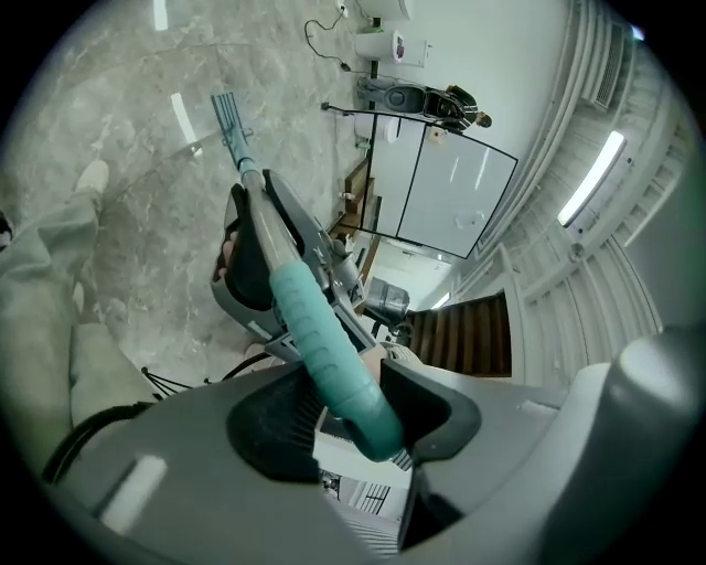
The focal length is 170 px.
(1) Which of these is closer to the viewer: the spot at (424, 177) or the spot at (505, 260)?
Solution: the spot at (424, 177)
(2) Tell me how far into the scene the spot at (434, 310) sits, measured from the camera.
Solution: 315 cm
(3) Measure the spot at (365, 406) to the spot at (399, 169), straight line.
Solution: 316 cm
(4) Answer this for the image: the spot at (492, 332) closer to the camera than the spot at (399, 169)? Write 1 for yes and 0 for no.
Solution: 1
(5) Camera-to-spot at (365, 406) range?
Solution: 7 cm
(6) distance from camera to the spot at (375, 203)?
Solution: 306 cm
